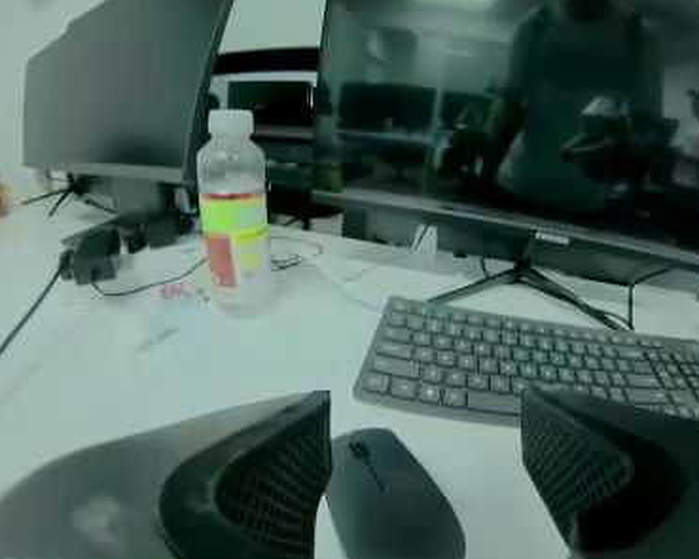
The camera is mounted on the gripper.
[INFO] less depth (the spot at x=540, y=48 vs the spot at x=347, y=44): The spot at x=540, y=48
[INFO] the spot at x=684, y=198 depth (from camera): 7.3 inches
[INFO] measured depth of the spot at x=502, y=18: 7.6 inches
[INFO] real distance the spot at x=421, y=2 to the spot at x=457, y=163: 7.2 inches
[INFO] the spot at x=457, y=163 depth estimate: 11.2 inches
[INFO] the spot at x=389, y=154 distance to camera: 12.1 inches
